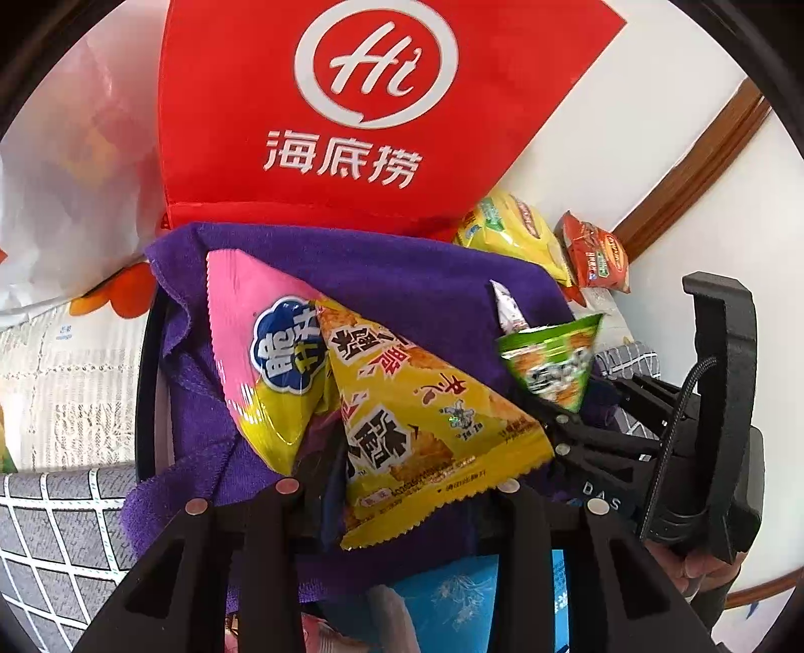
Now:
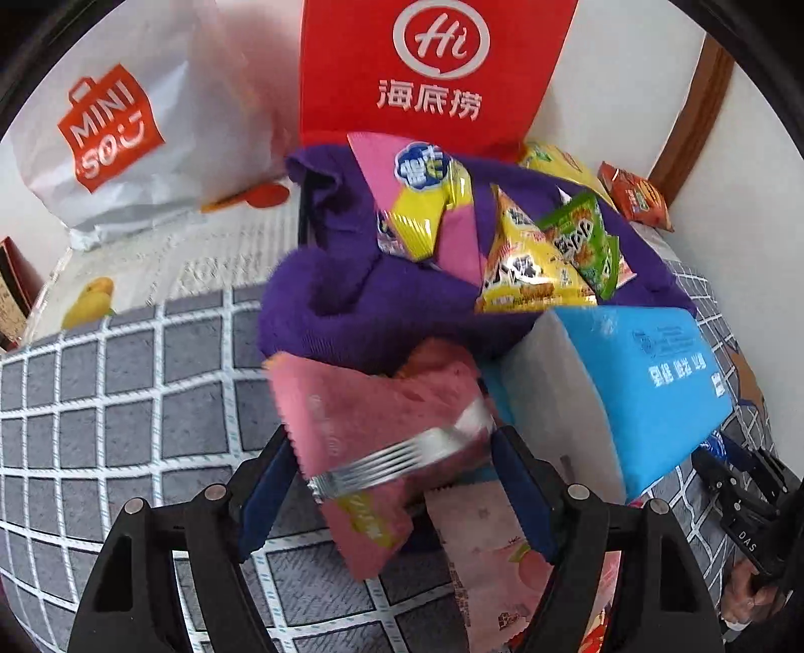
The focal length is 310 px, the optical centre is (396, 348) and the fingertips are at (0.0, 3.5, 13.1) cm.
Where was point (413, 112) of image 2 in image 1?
[315, 176]
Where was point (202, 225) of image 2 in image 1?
[69, 339]
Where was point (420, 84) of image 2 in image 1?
[329, 137]
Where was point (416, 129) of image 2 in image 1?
[318, 197]
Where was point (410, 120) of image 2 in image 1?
[310, 188]
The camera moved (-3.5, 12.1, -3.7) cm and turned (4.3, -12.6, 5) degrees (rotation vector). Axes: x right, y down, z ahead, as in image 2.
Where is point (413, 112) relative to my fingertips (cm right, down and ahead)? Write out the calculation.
In image 1: (315, 176)
Lens distortion: too large to triangulate
Estimated depth ≈ 21.6 cm
Right of the camera ≈ 1.5 cm
Down from the camera ≈ -21.1 cm
Offset = (right, down, depth) - fingertips = (1.5, -21.1, 21.6) - (0.0, 3.5, 13.1) = (1.5, -24.6, 8.5) cm
Between the fingers? no
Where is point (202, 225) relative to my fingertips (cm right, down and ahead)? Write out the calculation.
In image 1: (69, 339)
Lens distortion: too large to triangulate
Estimated depth ≈ 19.9 cm
Right of the camera ≈ -15.6 cm
Down from the camera ≈ -9.9 cm
Offset = (right, down, depth) - fingertips = (-15.6, -9.9, 19.9) - (0.0, 3.5, 13.1) = (-15.6, -13.4, 6.8) cm
Between the fingers? no
